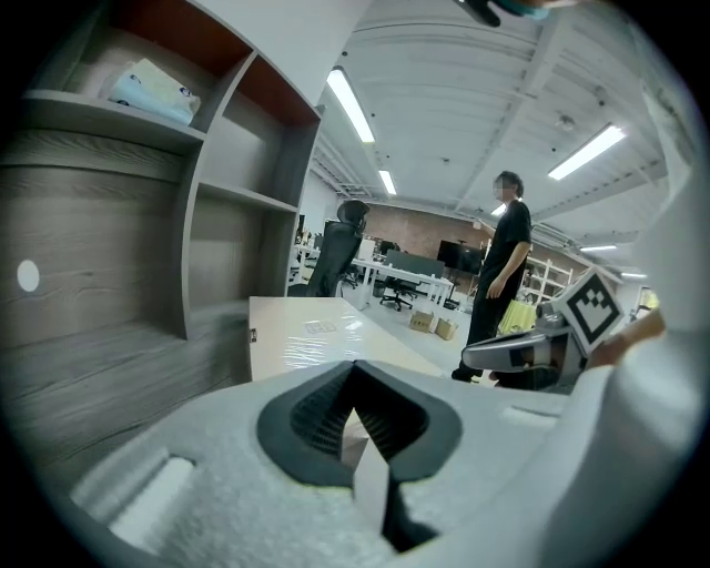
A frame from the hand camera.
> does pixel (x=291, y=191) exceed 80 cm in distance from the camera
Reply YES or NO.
NO
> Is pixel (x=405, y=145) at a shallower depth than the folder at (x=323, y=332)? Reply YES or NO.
NO
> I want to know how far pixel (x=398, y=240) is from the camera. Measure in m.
From where the picture was taken, pixel (x=398, y=240) is about 4.739 m away.
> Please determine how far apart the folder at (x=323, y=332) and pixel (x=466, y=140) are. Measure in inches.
A string stretched from the folder at (x=323, y=332) to pixel (x=466, y=140) would measure 122.7 in.
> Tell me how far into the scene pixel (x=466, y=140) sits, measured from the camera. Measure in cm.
The depth of pixel (x=466, y=140) is 177.6 cm.
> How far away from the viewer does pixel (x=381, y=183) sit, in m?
The camera sees pixel (x=381, y=183) at a depth of 4.103 m.
